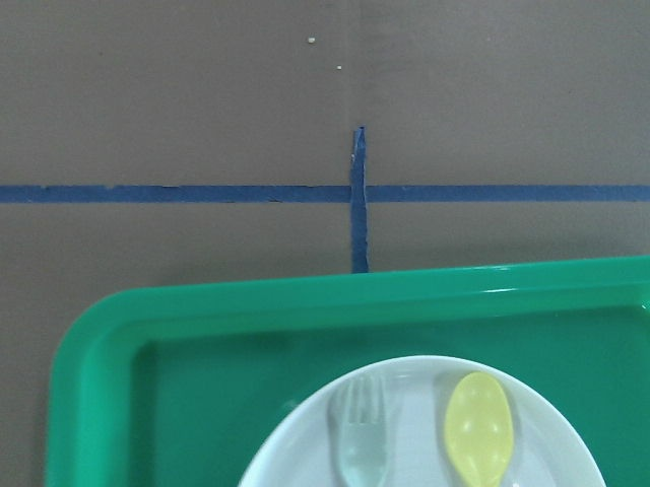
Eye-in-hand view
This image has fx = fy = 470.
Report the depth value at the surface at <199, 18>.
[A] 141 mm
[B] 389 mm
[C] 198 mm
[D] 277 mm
D
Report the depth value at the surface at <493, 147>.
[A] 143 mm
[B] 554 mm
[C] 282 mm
C
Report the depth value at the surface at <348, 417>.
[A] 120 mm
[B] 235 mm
B
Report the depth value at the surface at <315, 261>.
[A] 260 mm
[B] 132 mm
A
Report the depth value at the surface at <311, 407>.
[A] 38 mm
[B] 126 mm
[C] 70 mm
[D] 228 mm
D
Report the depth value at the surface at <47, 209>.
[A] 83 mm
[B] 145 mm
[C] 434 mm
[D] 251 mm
D
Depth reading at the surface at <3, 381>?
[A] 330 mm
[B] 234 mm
B
